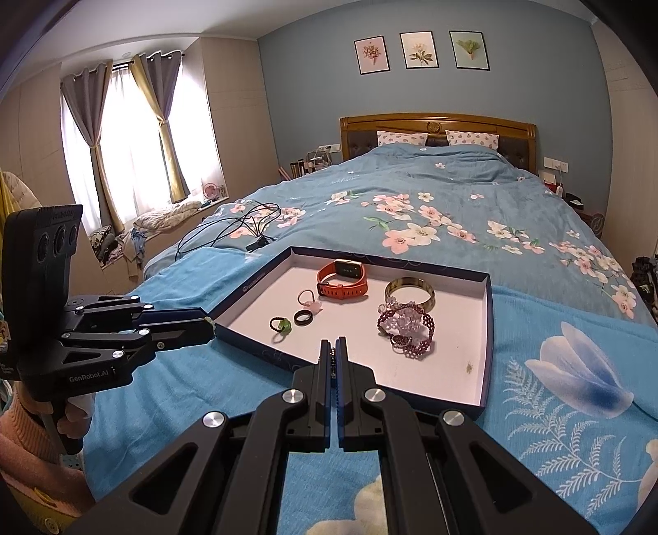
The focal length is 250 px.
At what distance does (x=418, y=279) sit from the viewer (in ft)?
1.025

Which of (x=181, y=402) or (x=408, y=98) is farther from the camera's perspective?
(x=408, y=98)

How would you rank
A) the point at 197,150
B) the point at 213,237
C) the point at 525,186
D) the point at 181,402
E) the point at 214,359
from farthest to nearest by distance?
the point at 197,150
the point at 525,186
the point at 213,237
the point at 214,359
the point at 181,402

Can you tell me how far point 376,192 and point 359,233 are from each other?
35.3cm

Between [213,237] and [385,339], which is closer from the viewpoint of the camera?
[385,339]

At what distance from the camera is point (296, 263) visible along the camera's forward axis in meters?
0.403

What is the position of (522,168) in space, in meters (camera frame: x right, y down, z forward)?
(1.521, -0.927, 1.410)

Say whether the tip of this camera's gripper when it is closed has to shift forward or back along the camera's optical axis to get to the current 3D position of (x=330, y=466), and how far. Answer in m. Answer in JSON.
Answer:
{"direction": "forward", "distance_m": 0.024}

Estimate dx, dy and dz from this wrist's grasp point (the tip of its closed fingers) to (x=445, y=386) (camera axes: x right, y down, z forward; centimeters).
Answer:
(10.0, 5.3, 6.4)

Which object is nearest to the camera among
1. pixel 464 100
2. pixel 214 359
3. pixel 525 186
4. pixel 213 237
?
pixel 214 359

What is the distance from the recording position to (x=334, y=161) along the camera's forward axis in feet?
7.871

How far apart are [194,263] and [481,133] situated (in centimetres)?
204.2

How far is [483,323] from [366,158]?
5.604ft

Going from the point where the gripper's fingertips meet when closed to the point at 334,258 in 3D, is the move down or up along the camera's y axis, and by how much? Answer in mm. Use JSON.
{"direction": "up", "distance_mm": 75}

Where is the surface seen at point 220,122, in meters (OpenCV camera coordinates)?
(-1.096, -1.621, 1.963)

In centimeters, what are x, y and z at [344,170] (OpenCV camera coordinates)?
(9.2, -73.6, 150.9)

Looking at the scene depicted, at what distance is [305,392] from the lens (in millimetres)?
85

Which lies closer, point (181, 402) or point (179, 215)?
point (181, 402)

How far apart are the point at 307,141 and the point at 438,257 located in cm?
252.1

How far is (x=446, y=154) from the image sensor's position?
4.989 ft

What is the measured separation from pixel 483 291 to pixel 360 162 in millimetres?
1570

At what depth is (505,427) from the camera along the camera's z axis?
0.144 meters

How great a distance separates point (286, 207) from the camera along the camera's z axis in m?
1.070

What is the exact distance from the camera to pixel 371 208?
2.252 feet

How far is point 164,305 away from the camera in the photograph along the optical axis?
352 mm

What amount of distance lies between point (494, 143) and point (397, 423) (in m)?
2.110

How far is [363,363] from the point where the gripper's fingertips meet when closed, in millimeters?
114
